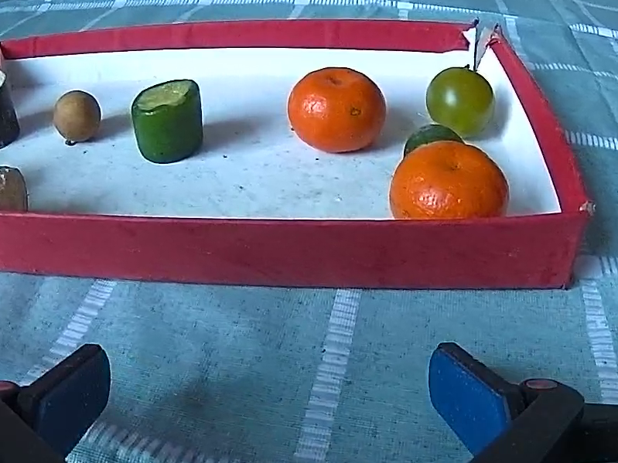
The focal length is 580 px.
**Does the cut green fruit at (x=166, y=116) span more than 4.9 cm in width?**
Nope

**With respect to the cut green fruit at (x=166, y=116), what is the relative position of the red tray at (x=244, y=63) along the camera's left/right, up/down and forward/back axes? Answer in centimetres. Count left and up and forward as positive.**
[-3.1, +4.7, +8.5]

